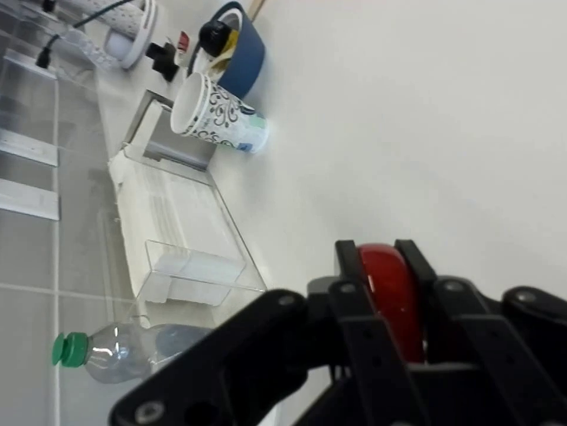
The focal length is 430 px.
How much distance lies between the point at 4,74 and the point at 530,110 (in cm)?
116.6

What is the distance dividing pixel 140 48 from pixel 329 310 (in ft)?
4.821

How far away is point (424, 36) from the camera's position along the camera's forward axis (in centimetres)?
45.3

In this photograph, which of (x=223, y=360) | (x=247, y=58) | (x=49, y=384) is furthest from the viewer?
(x=247, y=58)

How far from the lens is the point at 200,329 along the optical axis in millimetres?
469

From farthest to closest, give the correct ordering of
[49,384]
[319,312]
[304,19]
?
[304,19]
[49,384]
[319,312]

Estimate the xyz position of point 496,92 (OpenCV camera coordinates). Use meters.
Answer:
(0.185, -0.104, 0.371)

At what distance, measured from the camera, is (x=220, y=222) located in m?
0.680

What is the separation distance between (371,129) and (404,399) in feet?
1.430

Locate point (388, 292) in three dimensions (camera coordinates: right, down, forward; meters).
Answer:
(0.034, 0.026, 0.138)

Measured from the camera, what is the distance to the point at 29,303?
536 mm

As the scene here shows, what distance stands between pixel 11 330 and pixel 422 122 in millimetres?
497

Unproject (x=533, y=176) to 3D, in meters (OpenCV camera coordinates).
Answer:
(0.193, -0.028, 0.329)

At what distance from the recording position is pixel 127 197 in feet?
2.322

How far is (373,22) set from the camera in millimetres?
528

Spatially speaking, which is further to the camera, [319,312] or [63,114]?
[63,114]

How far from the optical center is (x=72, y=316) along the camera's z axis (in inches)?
21.77

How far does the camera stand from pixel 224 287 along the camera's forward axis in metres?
0.628

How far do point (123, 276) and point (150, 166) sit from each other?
18.5cm

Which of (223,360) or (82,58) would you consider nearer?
(223,360)

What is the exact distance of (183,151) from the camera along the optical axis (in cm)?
79.8

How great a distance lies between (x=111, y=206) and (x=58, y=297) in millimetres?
283
